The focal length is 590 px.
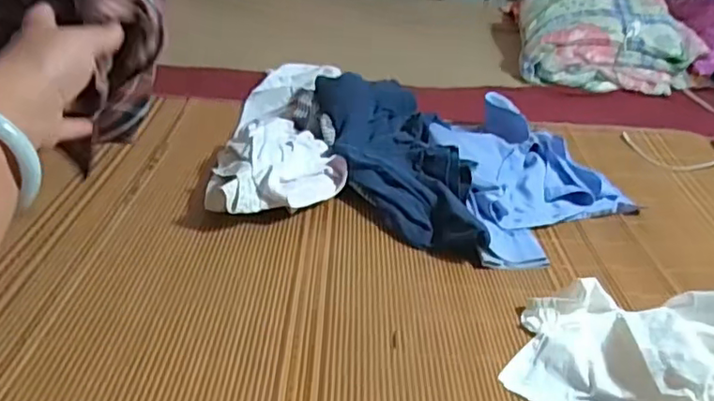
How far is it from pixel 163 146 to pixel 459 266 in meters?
0.545

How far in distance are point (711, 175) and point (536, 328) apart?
649 mm

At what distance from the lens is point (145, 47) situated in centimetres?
51.0

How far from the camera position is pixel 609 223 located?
96.8 cm

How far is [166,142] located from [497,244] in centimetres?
58.4

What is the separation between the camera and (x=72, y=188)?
0.889m

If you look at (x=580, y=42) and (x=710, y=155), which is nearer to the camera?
(x=710, y=155)

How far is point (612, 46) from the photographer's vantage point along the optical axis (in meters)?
1.406

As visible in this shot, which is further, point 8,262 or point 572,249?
point 572,249

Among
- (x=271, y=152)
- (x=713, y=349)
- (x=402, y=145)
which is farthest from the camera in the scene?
(x=402, y=145)

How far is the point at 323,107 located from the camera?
3.510 feet

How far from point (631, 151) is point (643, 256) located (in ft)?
1.199

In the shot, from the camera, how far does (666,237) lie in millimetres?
939

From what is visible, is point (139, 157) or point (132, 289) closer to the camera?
point (132, 289)

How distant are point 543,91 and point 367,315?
99.3 cm

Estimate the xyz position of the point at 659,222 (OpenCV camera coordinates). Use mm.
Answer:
(516, 38, 971)

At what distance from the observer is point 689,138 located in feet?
3.998

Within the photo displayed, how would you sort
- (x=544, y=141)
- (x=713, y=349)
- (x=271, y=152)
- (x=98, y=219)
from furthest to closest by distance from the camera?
1. (x=544, y=141)
2. (x=271, y=152)
3. (x=98, y=219)
4. (x=713, y=349)

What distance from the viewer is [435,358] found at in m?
0.651

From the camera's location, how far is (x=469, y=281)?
79.2 cm

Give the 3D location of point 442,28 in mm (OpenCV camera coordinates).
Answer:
(274, -547, 1874)

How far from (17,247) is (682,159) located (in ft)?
3.760

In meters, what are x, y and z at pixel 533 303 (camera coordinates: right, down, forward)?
(0.225, 0.131, 0.733)
